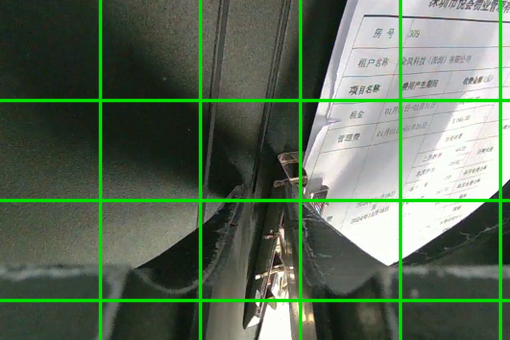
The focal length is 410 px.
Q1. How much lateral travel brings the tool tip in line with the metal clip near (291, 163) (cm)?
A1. right by 1.0 cm

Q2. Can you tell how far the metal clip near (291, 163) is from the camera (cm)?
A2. 15.3 cm

